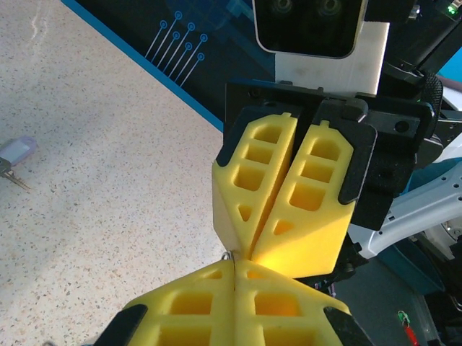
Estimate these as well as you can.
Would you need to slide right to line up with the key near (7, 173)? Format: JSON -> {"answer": false}
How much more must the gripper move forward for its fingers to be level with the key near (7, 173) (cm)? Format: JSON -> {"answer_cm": 21.9}
